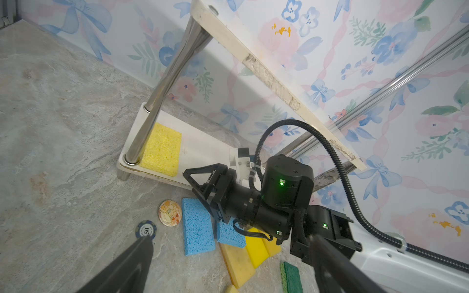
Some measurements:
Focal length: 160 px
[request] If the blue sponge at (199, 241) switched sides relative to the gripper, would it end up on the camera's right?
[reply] yes
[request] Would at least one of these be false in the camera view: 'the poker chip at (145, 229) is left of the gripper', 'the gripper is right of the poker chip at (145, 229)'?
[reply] no
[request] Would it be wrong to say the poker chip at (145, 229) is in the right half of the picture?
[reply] yes
